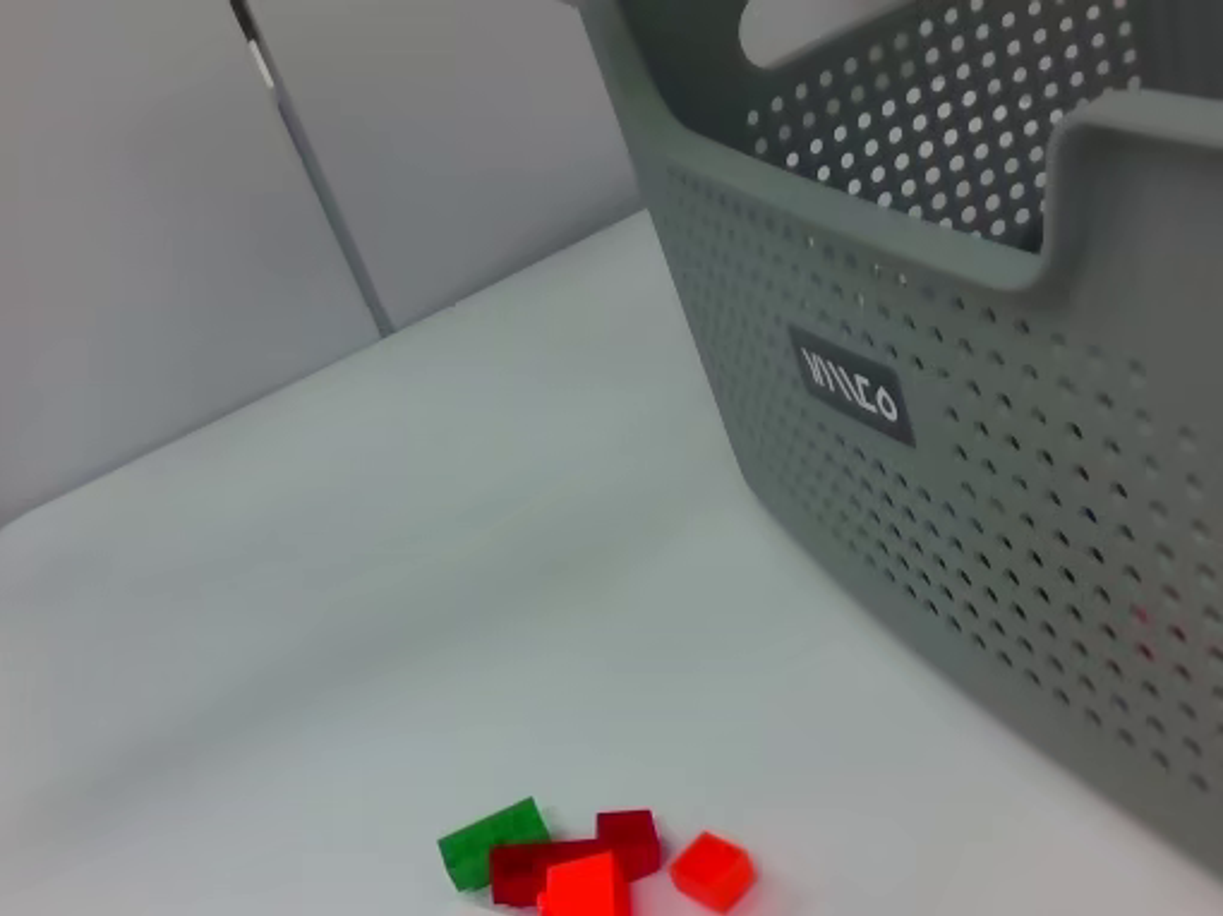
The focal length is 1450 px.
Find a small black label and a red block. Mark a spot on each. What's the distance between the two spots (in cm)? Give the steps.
Small black label: pixel (864, 389), depth ≈ 36.0 cm
Red block: pixel (713, 869), depth ≈ 38.3 cm
Offset in the image plane ≈ 12.7 cm
Depth offset = 38.3 - 36.0 = 2.3 cm
Straight-line distance = √(offset in the image plane² + depth offset²) = √(12.7² + 2.3²) = 12.9 cm
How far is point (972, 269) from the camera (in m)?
0.274
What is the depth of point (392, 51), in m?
0.743
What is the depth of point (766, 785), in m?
0.416
